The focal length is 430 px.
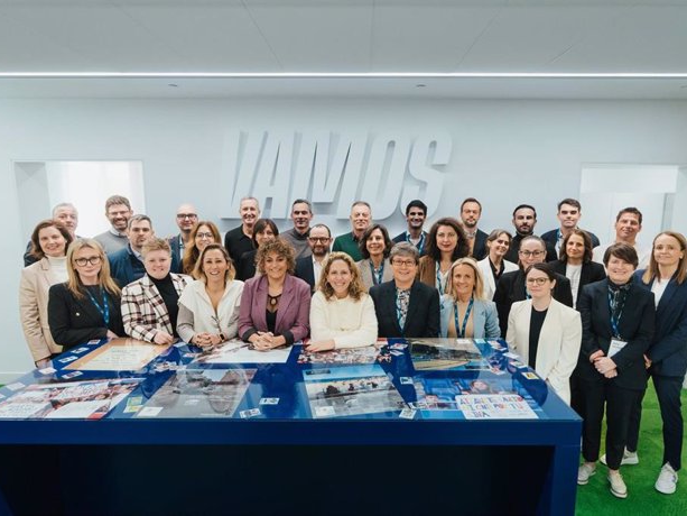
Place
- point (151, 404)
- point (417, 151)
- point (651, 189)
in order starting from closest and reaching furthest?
point (151, 404) → point (417, 151) → point (651, 189)

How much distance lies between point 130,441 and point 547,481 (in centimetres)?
174

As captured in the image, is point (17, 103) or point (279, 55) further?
point (17, 103)

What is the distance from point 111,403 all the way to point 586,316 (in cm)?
276

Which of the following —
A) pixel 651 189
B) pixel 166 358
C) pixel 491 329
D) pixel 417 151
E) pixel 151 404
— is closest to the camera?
pixel 151 404

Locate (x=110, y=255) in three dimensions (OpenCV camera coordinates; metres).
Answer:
(-1.98, -0.02, 3.77)

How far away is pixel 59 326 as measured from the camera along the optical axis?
272 cm

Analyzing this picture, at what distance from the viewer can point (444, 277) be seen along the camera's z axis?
322cm

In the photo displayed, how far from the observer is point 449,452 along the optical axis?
7.07ft

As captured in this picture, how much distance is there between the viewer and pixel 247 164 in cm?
469

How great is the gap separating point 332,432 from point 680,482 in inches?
115

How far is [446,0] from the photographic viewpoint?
2102 mm

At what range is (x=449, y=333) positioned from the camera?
2782mm

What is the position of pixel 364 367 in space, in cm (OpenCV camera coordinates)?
(11, 55, 216)

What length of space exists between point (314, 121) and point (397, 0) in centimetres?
260

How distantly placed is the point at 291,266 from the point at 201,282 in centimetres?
60

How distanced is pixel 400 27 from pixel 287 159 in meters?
2.39

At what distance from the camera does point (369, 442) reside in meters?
1.72

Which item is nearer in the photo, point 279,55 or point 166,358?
point 166,358

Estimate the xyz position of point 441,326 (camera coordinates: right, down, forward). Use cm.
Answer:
(63, 45, 278)

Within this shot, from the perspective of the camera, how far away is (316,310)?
2669 mm

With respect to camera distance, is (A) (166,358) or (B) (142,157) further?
(B) (142,157)

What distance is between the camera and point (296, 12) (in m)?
2.31
